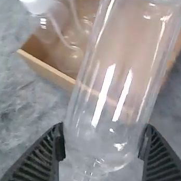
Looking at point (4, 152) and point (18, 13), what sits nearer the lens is point (4, 152).
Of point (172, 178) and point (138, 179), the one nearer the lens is point (172, 178).
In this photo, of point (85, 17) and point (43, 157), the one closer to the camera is point (43, 157).
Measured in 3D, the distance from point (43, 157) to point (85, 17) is 10.6 inches.
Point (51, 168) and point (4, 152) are 8.5 inches apart.
